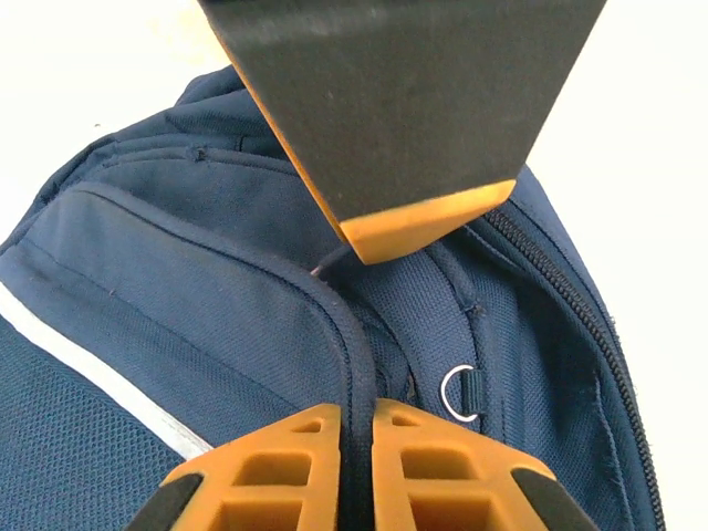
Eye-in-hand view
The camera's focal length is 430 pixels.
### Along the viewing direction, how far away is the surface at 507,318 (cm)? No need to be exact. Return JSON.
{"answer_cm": 11}

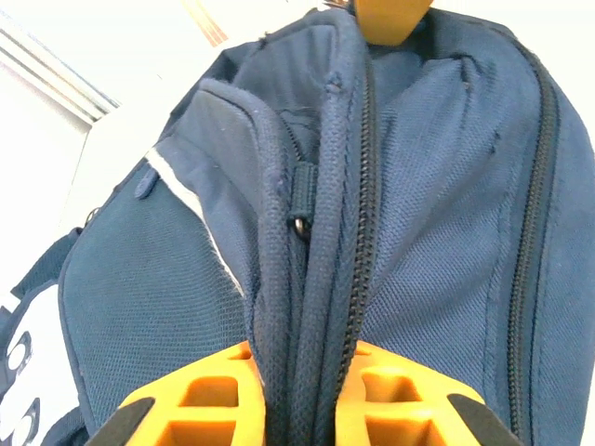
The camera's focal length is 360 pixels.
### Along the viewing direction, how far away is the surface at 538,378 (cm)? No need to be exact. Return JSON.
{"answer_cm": 11}

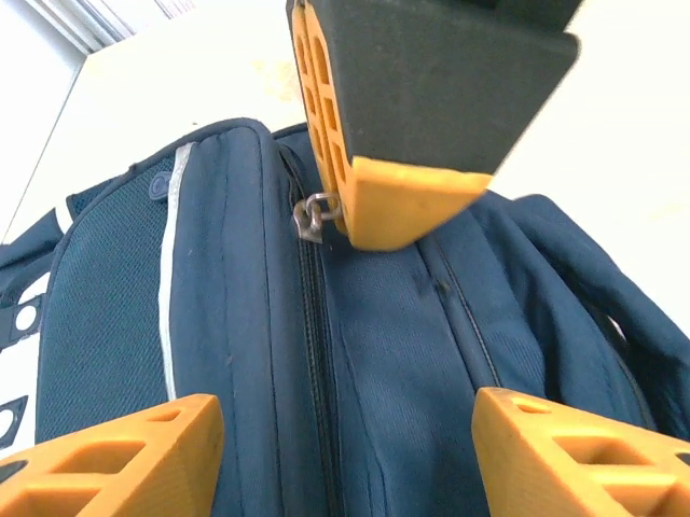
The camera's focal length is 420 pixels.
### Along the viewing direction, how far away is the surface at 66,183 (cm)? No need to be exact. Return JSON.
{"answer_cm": 47}

